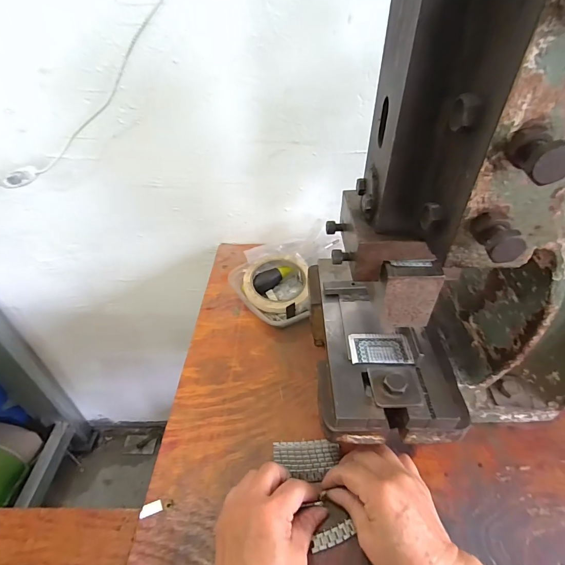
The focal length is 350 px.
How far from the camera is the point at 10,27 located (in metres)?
0.441

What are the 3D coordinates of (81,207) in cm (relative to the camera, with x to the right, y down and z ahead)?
(-35.5, -13.2, 60.6)

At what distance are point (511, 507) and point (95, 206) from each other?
703mm

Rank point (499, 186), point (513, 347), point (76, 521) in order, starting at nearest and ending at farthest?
point (499, 186), point (513, 347), point (76, 521)

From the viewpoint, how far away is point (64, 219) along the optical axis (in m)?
0.617

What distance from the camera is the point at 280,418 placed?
390 millimetres

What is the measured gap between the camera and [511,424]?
15.05 inches

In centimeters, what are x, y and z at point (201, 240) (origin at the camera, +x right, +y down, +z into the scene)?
(-15.6, -8.0, 66.0)

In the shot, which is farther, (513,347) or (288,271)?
(288,271)

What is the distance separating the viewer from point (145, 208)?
2.020 feet

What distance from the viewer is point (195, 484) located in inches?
13.42

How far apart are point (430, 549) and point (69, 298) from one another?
782mm

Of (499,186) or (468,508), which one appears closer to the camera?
(499,186)

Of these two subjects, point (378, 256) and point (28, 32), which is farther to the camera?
point (28, 32)

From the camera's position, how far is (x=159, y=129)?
530mm

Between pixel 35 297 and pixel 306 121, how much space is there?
0.670 m

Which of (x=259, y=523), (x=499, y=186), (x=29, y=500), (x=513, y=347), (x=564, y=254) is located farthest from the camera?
(x=29, y=500)

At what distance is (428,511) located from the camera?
11.11 inches

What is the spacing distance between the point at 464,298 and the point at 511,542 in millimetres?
224

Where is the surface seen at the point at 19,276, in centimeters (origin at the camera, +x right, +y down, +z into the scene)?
(-52.5, -1.3, 68.5)

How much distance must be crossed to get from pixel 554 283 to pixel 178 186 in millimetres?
533

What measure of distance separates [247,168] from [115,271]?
36.7 centimetres

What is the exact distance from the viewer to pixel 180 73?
1.556 feet
